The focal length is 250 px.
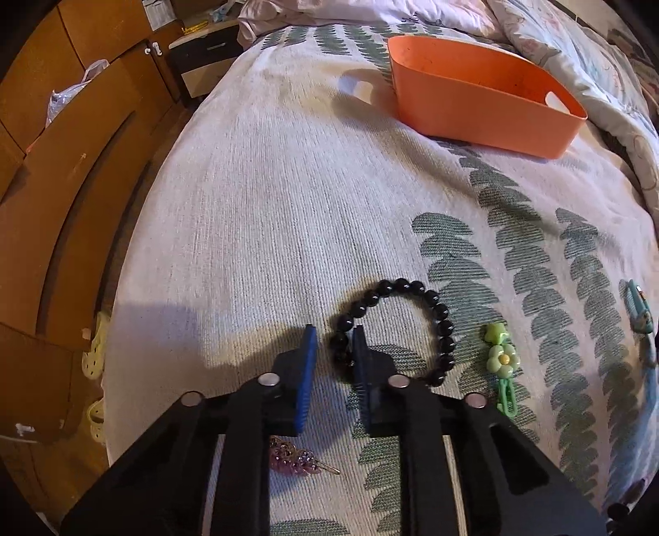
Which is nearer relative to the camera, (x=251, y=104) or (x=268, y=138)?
(x=268, y=138)

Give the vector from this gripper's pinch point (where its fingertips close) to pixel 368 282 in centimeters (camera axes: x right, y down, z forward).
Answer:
(2.1, -2.7, 0.6)

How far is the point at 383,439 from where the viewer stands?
4.10 inches

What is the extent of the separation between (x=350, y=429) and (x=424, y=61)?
0.344 meters

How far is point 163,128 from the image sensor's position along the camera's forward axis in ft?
3.004

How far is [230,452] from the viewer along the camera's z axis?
0.048m

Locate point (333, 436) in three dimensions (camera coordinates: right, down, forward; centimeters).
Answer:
(0.1, 8.2, 10.5)

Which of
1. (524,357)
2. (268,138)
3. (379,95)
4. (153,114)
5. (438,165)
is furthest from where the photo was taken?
(153,114)

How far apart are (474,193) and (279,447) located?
0.645 feet

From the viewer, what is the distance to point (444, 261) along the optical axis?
0.144m

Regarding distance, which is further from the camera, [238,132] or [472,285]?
[238,132]

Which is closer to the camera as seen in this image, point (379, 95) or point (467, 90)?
point (467, 90)

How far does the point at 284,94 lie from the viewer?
21.9cm

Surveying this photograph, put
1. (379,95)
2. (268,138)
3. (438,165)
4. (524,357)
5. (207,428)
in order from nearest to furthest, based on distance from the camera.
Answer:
1. (207,428)
2. (524,357)
3. (438,165)
4. (268,138)
5. (379,95)

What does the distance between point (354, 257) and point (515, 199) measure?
126 mm

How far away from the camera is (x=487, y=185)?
14.9cm

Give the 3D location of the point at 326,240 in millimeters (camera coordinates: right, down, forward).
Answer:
(-3, -16, 146)

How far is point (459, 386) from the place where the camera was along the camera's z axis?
0.371ft

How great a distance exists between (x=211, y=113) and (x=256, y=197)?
18.7cm

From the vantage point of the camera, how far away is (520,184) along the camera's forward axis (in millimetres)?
150

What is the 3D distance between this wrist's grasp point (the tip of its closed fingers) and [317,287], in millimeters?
26

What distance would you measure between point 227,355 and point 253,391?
5.7 cm

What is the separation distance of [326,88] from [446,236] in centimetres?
19.6

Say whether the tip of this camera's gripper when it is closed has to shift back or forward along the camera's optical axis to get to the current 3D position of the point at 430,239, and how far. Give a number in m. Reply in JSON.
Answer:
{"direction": "forward", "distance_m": 0.019}

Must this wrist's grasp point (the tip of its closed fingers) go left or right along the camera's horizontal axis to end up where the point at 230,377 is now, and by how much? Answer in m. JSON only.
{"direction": "left", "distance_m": 0.051}

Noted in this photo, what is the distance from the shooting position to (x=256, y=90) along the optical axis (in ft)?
0.776

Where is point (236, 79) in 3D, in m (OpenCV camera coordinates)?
(-0.140, -0.282, 0.283)
